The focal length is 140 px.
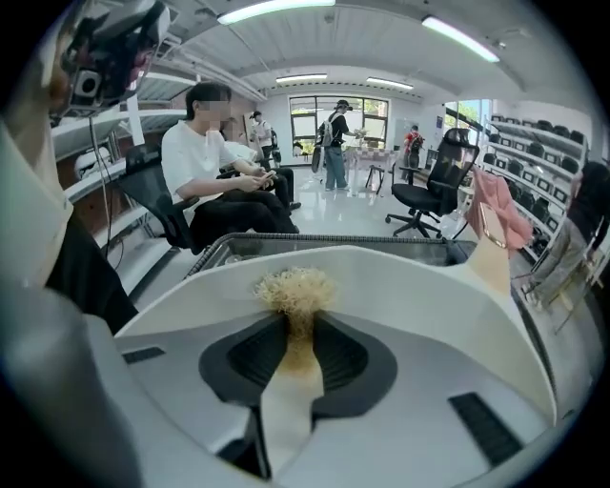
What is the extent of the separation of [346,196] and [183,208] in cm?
228.0

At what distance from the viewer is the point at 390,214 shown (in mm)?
1515

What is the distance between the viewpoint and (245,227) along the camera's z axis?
77.8cm

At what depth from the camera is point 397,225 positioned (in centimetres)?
151.9

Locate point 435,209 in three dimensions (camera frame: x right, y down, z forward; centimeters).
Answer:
(110.6, -26.6, 93.7)

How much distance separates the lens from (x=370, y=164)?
2.02 meters

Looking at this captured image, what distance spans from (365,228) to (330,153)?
4.820 feet

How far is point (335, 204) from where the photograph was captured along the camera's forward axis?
2.10 metres

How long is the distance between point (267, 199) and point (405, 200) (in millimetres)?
1113

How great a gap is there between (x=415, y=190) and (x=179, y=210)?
1.84 meters

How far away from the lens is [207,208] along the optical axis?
709 mm

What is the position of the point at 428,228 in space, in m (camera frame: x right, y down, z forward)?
(1.343, -0.137, 1.246)

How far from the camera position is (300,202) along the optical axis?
2246mm

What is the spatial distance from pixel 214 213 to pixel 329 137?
83.87 inches

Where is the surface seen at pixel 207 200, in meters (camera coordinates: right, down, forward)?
(-0.559, -0.239, 0.745)

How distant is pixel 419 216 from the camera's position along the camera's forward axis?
1.22 meters

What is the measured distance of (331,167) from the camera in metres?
2.36
